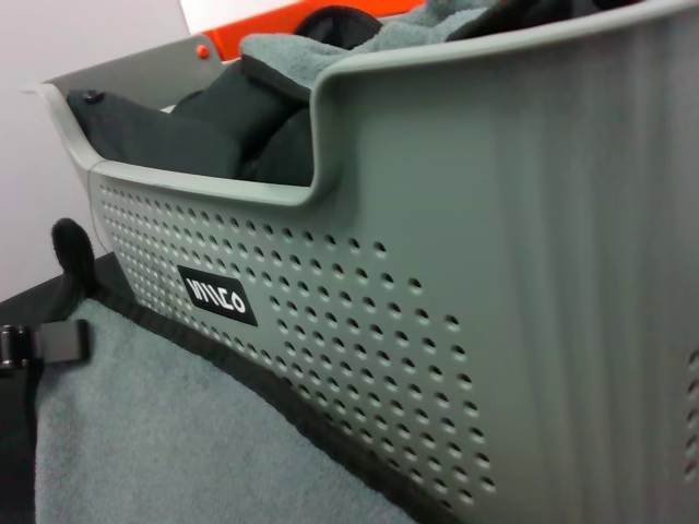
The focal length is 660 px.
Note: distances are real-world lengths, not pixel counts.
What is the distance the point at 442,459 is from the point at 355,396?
38mm

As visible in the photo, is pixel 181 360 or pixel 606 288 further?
pixel 181 360

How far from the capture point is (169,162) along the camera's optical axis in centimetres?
28.2

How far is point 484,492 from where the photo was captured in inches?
8.17

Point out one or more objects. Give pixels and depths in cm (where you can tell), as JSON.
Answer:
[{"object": "towel", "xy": [165, 438]}, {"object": "box", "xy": [492, 274], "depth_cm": 16.1}]

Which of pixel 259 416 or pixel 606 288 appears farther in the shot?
pixel 259 416

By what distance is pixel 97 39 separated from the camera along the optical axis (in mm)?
654

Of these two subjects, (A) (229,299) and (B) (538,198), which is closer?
(B) (538,198)

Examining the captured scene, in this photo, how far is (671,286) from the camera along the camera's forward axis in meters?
0.157

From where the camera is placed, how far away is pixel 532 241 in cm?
15.1

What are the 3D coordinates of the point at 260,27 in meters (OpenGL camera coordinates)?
(-0.066, 0.163, -0.458)

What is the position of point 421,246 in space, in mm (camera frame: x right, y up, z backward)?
(17, 5, -172)

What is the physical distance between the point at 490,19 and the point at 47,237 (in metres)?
0.551

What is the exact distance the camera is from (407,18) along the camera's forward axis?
0.327m

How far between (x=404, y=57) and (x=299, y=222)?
0.250 feet

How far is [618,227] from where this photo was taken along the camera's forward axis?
146 mm

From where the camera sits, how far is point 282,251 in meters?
0.220

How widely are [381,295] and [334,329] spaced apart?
3.3 centimetres
